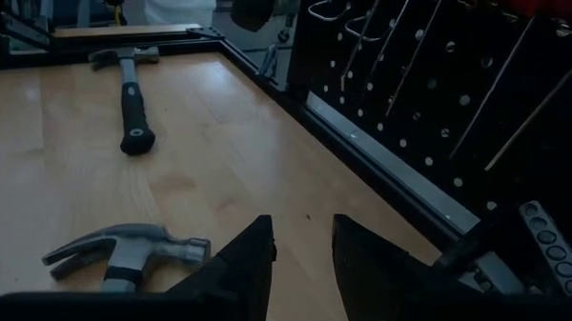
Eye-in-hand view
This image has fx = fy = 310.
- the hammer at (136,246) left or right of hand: left
